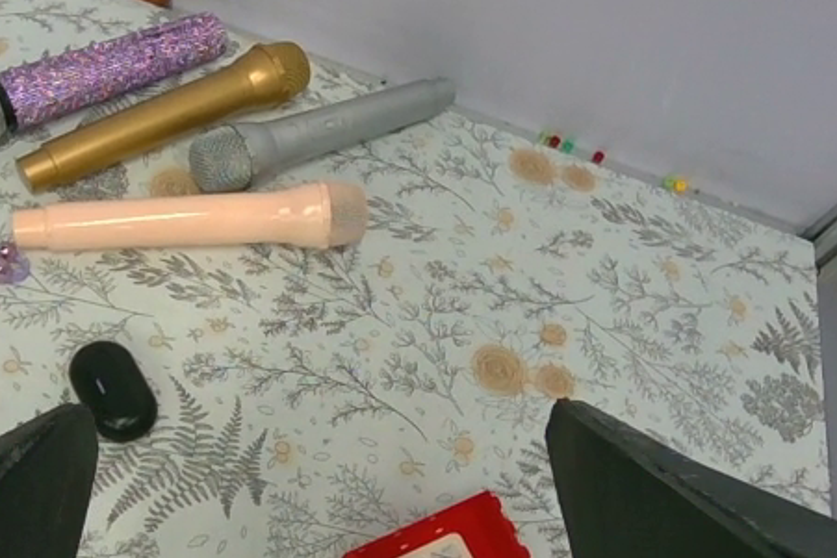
hmm, the grey-headed microphone at (249, 147)... left of my hand or right? Answer in a sentence. The grey-headed microphone at (249, 147) is positioned to the gripper's left.
Q: lateral offset of the black oval charging case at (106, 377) from the end effector's fingertips. (in centimetres) Answer in a sentence. Measured left/right from the fingertips, the black oval charging case sits 12.7 centimeters left.
Approach-axis distance from fingertips to the black oval charging case, please. (in centimetres) Answer in a sentence. The forward offset of the black oval charging case from the gripper's fingertips along the tool axis is 19.4 centimeters.
What is the depth gap between the gripper fingertips and the grey-headed microphone at (249, 147), along the approach direction only? (in centimetres) Answer in a sentence. The axial distance from the jaws to the grey-headed microphone at (249, 147) is 36.9 centimeters.
